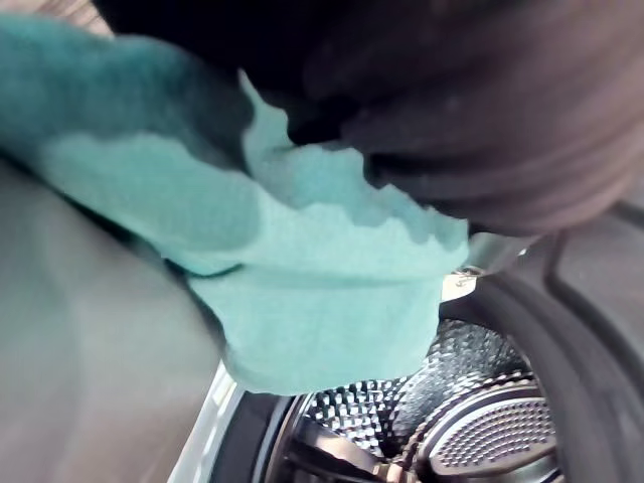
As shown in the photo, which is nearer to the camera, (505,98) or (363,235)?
(505,98)

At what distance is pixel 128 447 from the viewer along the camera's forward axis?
0.298 feet

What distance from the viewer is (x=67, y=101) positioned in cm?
5.8

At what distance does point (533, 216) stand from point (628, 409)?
0.073m

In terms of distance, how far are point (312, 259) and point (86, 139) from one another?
0.053m

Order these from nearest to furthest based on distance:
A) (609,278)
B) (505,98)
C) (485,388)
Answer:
(505,98) → (609,278) → (485,388)

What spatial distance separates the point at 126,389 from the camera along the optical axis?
85 mm

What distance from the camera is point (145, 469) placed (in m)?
0.098

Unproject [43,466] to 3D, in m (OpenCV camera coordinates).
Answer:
(-0.066, 0.049, 0.068)

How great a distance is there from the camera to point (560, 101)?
49 mm

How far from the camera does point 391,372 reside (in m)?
0.116

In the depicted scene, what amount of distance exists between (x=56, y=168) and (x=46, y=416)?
0.055 metres

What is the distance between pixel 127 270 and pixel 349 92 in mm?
71

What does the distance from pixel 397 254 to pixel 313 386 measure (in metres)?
0.067

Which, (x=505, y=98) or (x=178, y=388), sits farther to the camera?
(x=178, y=388)

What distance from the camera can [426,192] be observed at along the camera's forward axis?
0.256 feet

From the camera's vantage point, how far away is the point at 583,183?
6.1cm

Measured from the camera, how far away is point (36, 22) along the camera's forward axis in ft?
0.174

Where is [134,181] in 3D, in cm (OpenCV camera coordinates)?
(-4.3, -1.5, 6.6)

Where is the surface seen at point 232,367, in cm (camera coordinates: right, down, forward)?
(-3.4, 4.0, 10.6)

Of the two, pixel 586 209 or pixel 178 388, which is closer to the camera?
pixel 586 209

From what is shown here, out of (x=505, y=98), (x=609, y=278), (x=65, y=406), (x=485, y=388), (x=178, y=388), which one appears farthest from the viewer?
(x=485, y=388)

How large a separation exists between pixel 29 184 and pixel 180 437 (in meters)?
0.092
